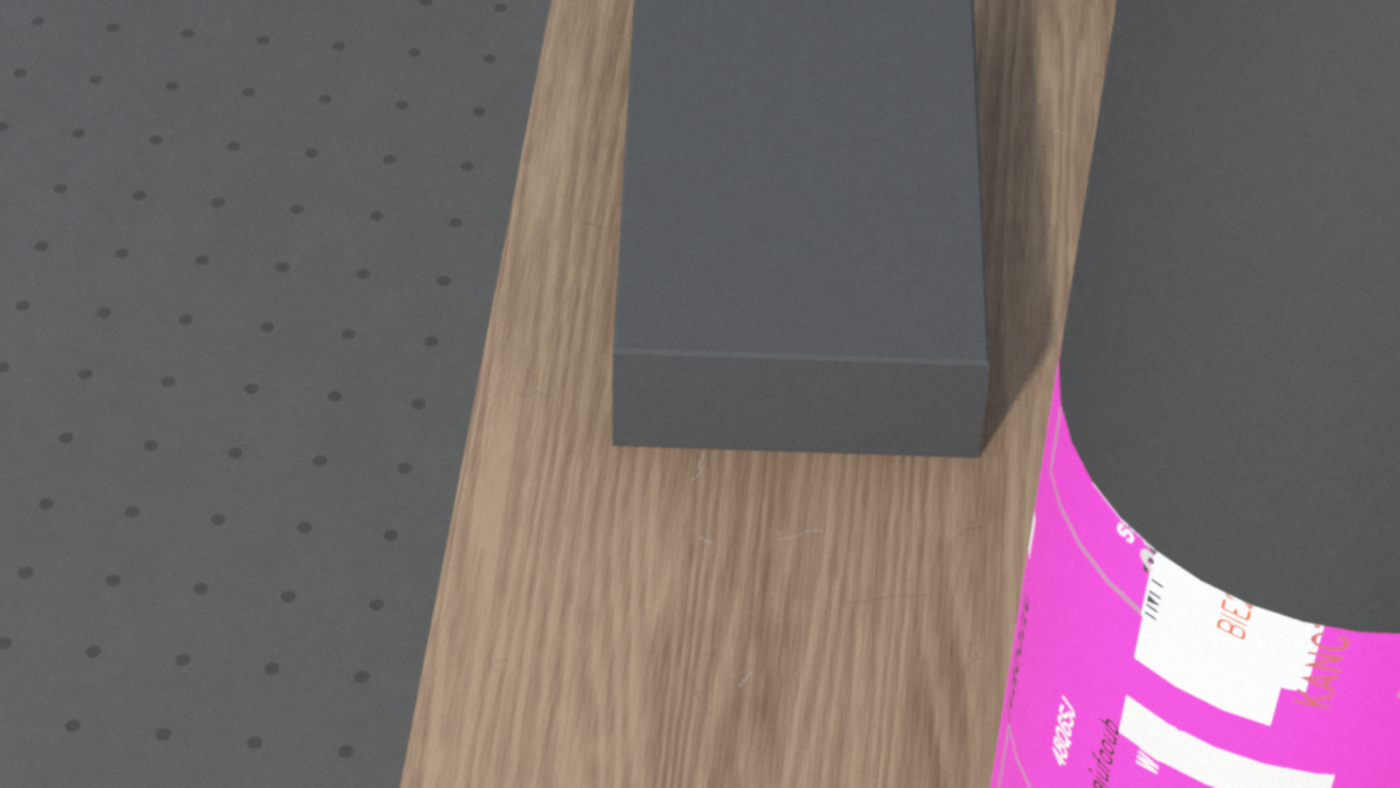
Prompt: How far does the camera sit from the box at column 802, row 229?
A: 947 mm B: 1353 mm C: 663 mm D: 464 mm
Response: C

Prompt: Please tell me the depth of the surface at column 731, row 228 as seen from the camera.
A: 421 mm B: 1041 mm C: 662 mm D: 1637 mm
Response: C

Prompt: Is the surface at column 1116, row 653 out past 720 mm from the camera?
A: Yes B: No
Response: B

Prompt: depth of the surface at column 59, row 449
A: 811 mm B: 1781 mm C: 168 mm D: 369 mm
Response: B

